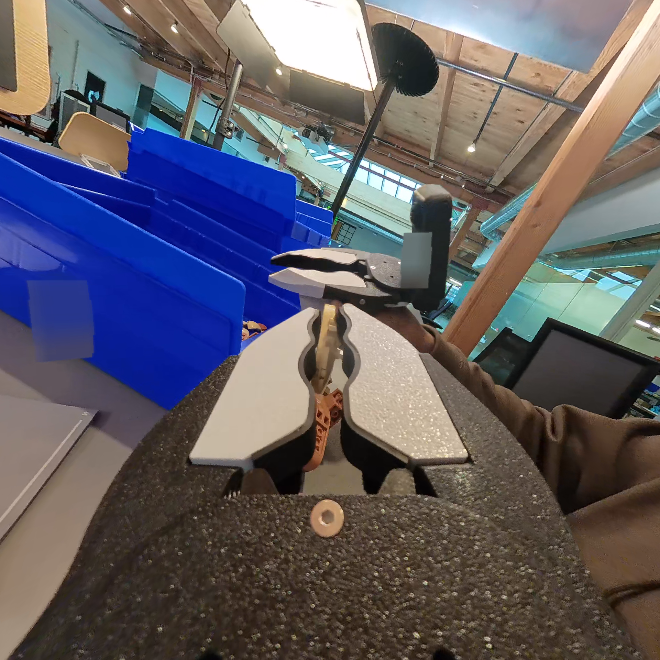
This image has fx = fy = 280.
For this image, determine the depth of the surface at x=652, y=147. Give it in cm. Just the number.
303

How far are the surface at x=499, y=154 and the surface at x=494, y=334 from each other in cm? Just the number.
302

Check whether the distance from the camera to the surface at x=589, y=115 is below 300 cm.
Yes

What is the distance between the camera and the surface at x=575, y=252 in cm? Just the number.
416

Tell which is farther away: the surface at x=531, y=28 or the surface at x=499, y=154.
surface at x=499, y=154

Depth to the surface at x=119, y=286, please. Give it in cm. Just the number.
20

